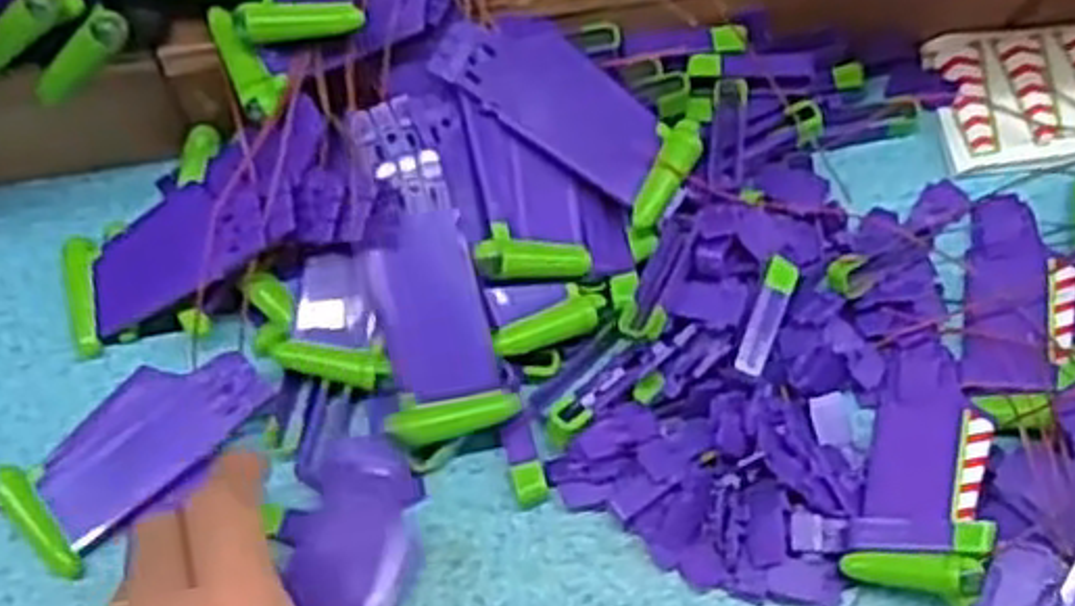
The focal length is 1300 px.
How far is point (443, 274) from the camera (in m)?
0.413
